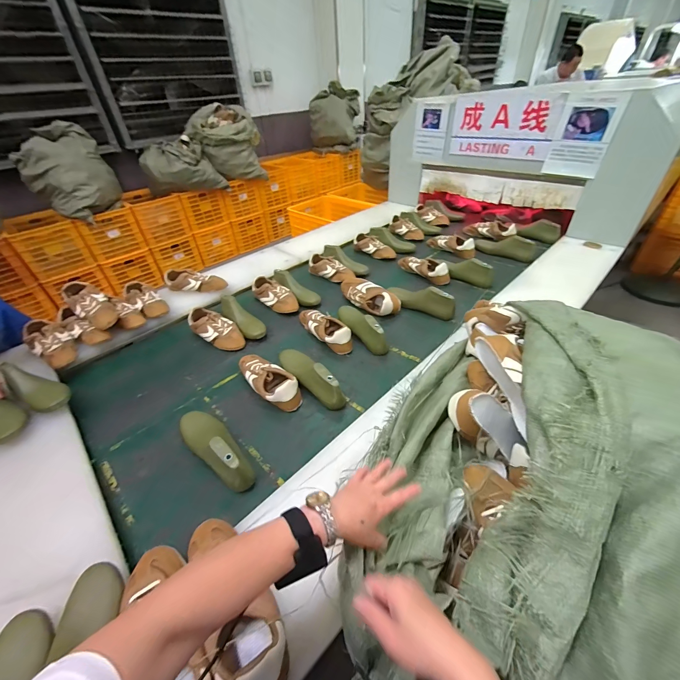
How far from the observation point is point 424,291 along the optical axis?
3.796ft

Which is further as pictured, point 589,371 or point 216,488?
point 216,488

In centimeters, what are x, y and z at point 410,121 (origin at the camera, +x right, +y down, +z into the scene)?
(40.7, -126.0, 180.1)

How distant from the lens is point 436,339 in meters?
1.045

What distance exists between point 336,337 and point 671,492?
76.6cm

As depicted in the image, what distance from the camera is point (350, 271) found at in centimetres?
135.8

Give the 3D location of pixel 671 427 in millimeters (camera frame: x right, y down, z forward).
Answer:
(481, 127, 453)

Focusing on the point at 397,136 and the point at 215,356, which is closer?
the point at 215,356

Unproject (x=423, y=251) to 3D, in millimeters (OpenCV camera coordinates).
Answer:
(447, -476, 1670)

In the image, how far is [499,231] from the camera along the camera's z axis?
5.281 ft

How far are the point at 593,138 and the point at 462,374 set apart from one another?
1.314m

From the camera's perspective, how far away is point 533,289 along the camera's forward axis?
113.2cm

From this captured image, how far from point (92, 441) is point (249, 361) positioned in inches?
16.83

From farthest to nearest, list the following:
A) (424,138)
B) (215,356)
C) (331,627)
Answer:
1. (424,138)
2. (215,356)
3. (331,627)

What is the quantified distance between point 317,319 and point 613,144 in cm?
139.8

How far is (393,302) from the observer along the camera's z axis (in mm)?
1165

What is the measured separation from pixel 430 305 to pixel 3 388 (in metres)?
1.289

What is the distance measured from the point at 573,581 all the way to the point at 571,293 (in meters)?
1.003

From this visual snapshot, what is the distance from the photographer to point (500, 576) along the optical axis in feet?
1.381

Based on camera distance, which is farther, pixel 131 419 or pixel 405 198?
pixel 405 198

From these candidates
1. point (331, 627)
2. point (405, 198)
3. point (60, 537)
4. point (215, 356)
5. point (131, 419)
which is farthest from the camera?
point (405, 198)

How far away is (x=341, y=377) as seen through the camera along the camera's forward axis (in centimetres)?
95.0

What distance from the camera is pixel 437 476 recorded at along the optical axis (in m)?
0.578
